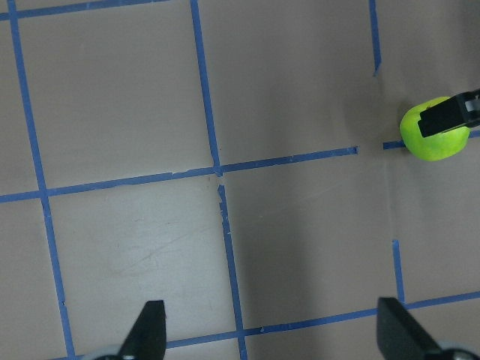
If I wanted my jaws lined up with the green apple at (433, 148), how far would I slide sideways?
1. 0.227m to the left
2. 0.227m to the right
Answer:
2
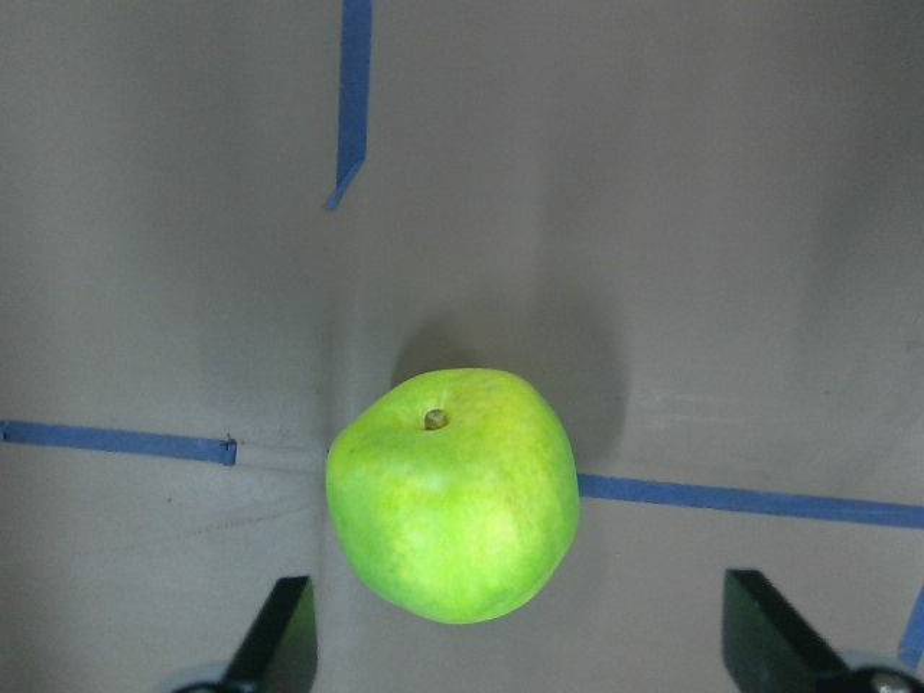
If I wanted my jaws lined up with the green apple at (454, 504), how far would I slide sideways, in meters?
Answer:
0.015m to the left
